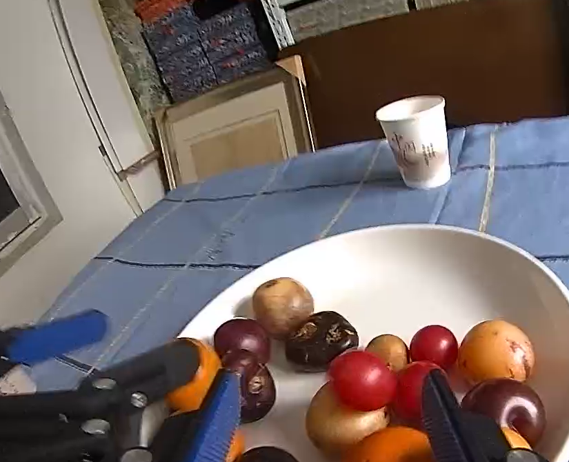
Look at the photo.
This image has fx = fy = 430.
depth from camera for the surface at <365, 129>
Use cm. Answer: 129.0 cm
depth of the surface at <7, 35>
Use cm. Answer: 113.6 cm
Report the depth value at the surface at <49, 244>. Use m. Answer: 1.308 m
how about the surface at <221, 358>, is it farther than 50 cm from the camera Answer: no
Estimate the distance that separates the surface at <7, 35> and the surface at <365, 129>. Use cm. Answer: 129.4 cm
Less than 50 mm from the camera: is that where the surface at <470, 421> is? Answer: no
